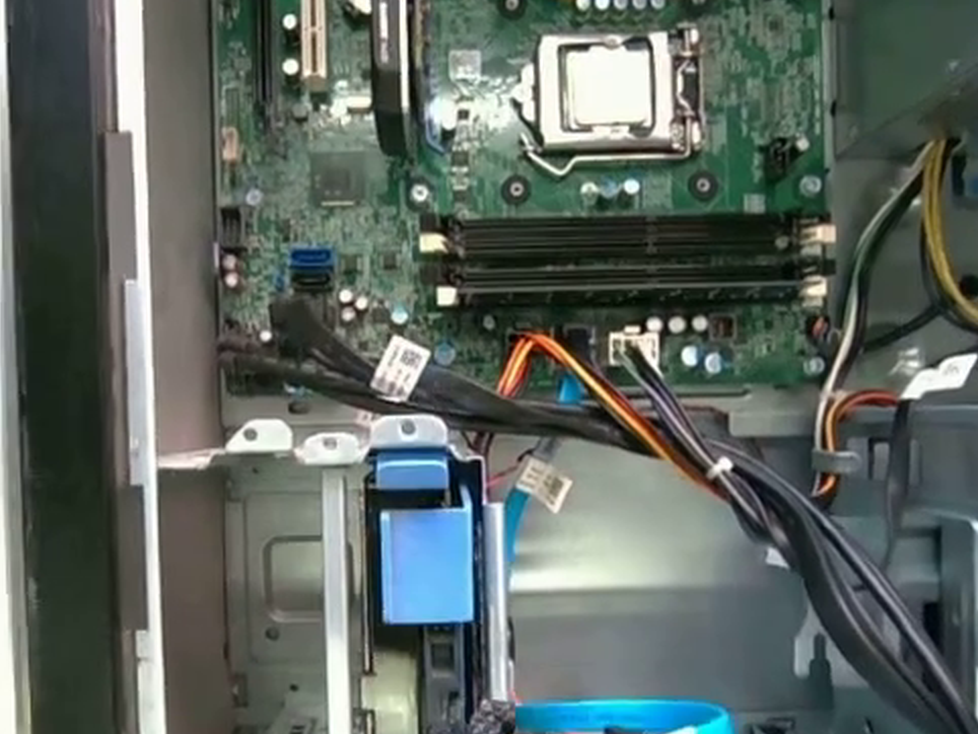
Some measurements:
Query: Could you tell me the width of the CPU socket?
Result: 4.8 centimetres
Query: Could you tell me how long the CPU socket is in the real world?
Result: 7.4 centimetres
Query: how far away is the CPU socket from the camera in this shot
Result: 31.5 centimetres
